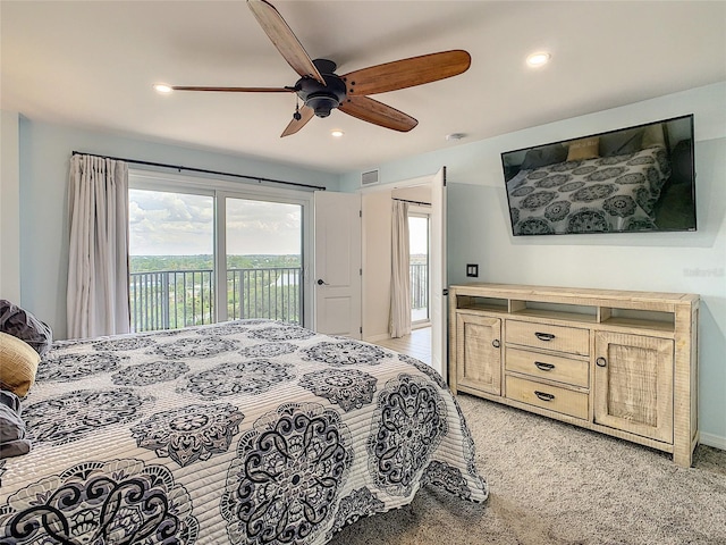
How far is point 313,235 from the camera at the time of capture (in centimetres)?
483

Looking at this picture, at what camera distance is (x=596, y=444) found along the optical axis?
2.51 metres

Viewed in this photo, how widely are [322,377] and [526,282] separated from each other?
2.50 m

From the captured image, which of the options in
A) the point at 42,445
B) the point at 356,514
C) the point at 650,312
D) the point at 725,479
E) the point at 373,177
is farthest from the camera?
the point at 373,177

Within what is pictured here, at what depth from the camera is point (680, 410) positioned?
224cm

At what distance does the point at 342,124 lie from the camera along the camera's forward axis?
126 inches

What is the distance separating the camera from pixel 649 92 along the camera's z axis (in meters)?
2.56

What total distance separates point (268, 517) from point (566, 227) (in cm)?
298

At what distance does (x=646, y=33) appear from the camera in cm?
186

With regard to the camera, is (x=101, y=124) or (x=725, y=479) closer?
(x=725, y=479)

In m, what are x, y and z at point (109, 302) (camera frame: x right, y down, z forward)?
(-2.31, 0.27, 3.39)

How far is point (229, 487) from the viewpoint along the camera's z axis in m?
1.18

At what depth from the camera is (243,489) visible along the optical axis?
1205 mm

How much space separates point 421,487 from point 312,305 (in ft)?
10.5

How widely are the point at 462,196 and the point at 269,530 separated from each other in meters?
3.39

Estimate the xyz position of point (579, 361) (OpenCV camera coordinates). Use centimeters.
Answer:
(156, 64, 268)

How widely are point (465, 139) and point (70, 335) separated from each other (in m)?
4.03

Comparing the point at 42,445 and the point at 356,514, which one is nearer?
the point at 42,445

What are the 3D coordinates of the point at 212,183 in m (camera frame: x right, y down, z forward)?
(-1.66, -0.99, 4.12)

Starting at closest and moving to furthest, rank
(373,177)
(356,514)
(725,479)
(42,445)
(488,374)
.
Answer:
(42,445) → (356,514) → (725,479) → (488,374) → (373,177)

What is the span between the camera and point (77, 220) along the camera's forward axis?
3.27 metres

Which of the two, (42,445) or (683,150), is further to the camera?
(683,150)

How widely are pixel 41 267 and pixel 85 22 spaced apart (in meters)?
2.34
